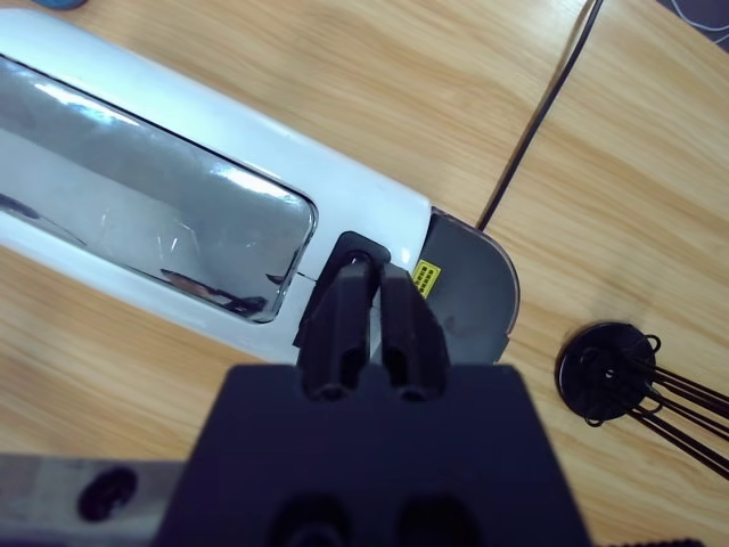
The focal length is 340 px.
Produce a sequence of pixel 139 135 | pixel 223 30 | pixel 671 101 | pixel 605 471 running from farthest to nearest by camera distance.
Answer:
pixel 605 471 > pixel 671 101 > pixel 223 30 > pixel 139 135

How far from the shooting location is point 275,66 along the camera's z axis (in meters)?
0.31

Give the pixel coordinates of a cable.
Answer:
[546, 103]

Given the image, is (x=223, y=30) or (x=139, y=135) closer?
(x=139, y=135)

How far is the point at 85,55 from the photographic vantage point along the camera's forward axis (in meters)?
0.12

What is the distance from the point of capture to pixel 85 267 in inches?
4.90

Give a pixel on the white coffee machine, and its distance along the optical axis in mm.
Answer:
(170,194), 118 mm

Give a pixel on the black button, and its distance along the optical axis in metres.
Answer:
(347, 252), 0.118 metres

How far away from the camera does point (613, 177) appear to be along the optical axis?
0.34 meters

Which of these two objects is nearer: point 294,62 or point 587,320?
point 294,62

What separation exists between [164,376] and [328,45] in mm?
361

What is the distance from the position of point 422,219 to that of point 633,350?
0.35m

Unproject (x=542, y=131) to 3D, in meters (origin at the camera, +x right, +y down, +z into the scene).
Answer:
(0.166, -0.154, 0.331)

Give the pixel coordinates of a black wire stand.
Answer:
[608, 372]

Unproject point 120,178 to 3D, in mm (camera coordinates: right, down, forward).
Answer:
(-88, -38, 116)

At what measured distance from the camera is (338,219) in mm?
119

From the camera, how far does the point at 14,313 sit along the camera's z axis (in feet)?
1.08

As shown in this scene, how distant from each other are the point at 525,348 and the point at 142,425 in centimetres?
41.4

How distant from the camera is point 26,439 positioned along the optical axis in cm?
35.0

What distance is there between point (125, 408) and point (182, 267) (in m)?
0.32

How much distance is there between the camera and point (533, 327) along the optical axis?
14.22 inches
